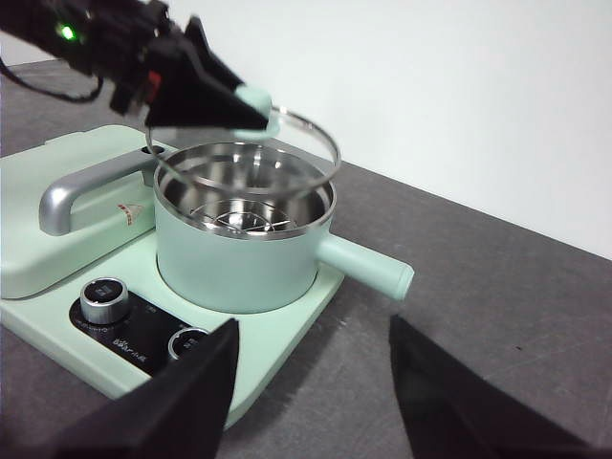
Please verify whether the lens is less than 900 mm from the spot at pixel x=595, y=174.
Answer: yep
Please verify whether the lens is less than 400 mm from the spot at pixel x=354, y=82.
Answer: nope
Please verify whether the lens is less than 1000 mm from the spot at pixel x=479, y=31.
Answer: yep
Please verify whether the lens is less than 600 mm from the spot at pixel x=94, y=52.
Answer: yep
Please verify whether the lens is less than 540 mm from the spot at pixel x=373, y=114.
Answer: nope
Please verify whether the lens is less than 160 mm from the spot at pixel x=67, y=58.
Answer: nope
